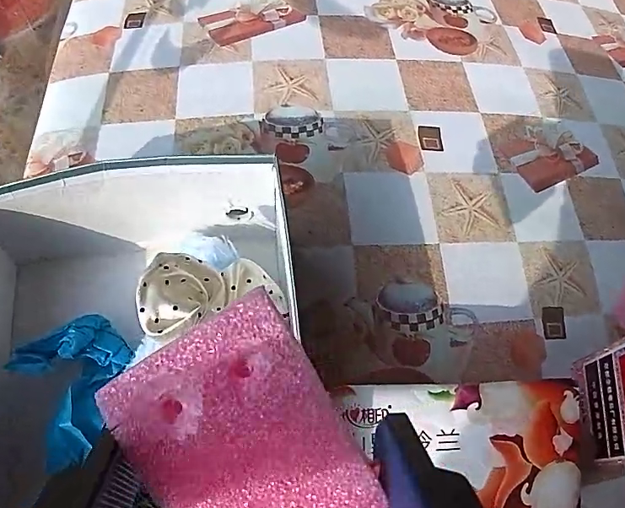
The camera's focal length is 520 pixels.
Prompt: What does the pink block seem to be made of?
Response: It seems to be made of soft foam with a speckled surface.

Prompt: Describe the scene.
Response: A gripper holds a pink block with two dents in it over a sunlit table with a checkered, patterned cover. On the left is an open box with a white interior, holding crumpled blue material and a cream item with dark dots. A white package with a floral print and Chinese characters lies at the lower right, next to part of a dark and pink box.

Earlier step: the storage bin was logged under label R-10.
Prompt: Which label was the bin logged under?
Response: R-10

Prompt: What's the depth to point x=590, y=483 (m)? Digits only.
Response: 0.306

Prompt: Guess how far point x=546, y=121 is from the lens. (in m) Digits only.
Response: 0.439

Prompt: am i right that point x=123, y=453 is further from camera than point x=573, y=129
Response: no

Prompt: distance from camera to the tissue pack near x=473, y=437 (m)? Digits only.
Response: 0.255

